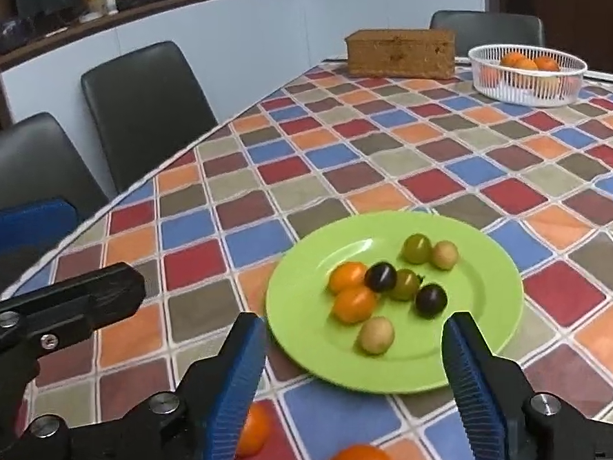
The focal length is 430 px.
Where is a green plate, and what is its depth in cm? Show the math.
Location: (483, 284)
Edge pixels: (265, 302), (523, 302)
Apparent span = 523 - 265 = 258 px
Real span ≈ 21.2 cm
Distance from the camera = focal length · real span / apparent span = 430 · 21.2 / 258 = 35.3 cm
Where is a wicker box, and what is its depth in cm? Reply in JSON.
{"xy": [376, 54], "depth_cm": 93.8}
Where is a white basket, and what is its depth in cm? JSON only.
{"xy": [510, 85], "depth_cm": 78.6}
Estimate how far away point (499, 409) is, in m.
0.081
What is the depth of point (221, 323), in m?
0.353
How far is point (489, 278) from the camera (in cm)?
35.4
